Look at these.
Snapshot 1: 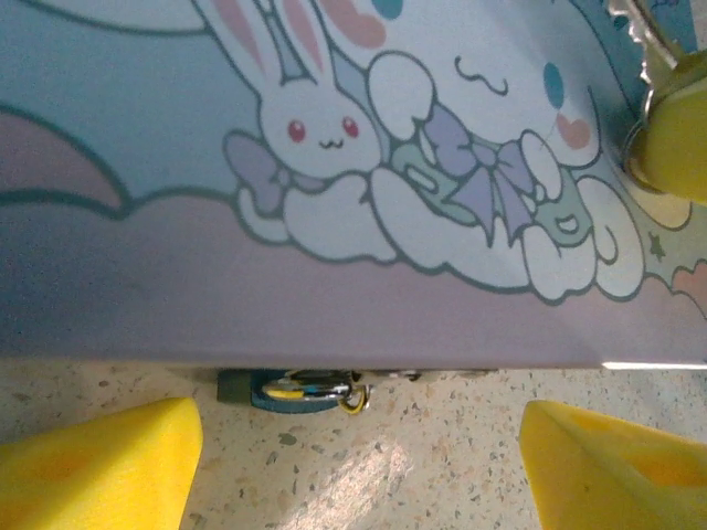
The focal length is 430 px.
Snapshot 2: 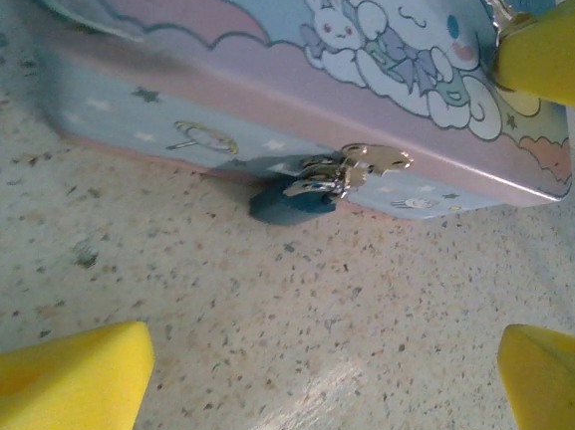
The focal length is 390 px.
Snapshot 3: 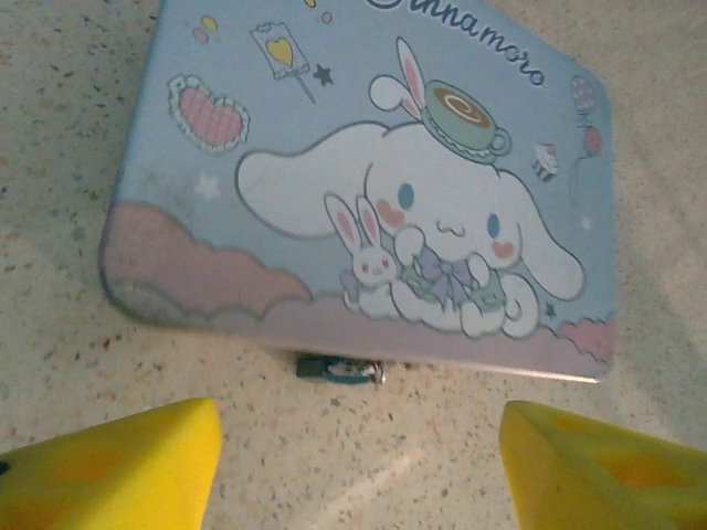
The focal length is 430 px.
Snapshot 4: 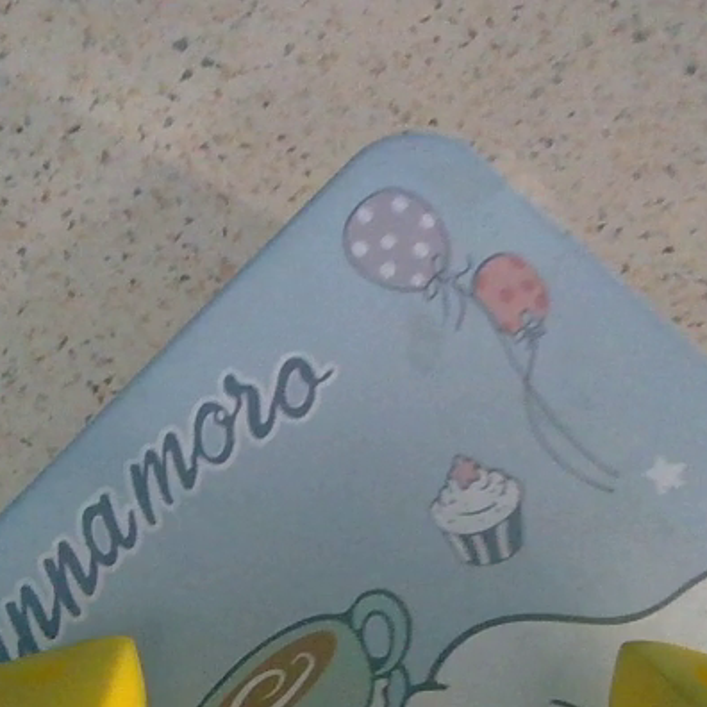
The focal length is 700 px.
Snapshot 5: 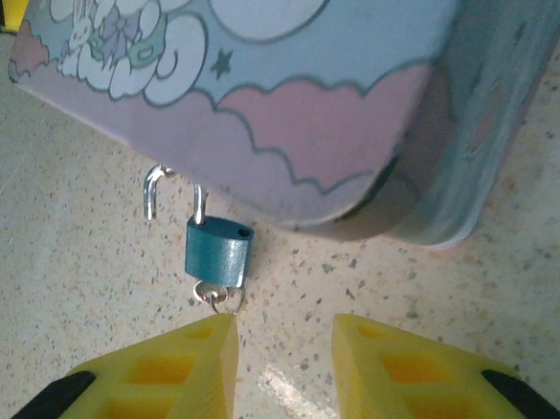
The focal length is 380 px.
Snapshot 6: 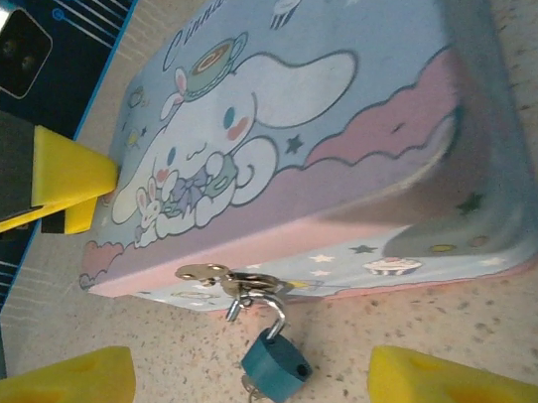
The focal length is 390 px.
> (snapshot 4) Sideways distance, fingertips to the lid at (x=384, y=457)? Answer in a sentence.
The left-right offset of the lid at (x=384, y=457) with respect to the end effector is 1 mm right.
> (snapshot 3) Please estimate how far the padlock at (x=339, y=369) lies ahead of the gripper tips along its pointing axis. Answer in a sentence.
Counting only the direction the gripper points, the padlock at (x=339, y=369) is ahead of the jaw tips by 56 mm.
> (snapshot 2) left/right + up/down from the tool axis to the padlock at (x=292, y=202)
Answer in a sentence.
The lateral and vertical move bringing the gripper in line with the padlock at (x=292, y=202) is 11 mm left and 11 mm up.
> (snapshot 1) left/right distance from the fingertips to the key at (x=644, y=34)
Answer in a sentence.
The arm's lateral step to align the jaws with the key at (x=644, y=34) is 44 mm right.
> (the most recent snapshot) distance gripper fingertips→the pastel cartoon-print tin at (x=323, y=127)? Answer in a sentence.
From the end effector fingertips to the pastel cartoon-print tin at (x=323, y=127) it is 59 mm.
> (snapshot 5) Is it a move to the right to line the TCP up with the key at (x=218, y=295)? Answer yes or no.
no
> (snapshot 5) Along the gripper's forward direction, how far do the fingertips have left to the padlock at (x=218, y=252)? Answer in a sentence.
The approach depth from the fingertips to the padlock at (x=218, y=252) is about 45 mm.
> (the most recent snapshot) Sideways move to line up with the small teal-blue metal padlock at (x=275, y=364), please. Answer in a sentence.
In the left-right direction, the small teal-blue metal padlock at (x=275, y=364) is displaced from the claw by 10 mm right.
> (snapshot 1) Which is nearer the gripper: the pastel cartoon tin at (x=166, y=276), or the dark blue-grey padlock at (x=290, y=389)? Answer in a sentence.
If you compare the pastel cartoon tin at (x=166, y=276) and the dark blue-grey padlock at (x=290, y=389), the one nearest the gripper jaws is the dark blue-grey padlock.
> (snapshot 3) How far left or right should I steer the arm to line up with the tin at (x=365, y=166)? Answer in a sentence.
I need to move sideways to line up with the tin at (x=365, y=166), and the move is 1 mm right.
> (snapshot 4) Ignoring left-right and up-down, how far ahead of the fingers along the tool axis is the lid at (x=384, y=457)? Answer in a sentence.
Along the tool axis, the lid at (x=384, y=457) sits beyond the tool tip by 24 mm.
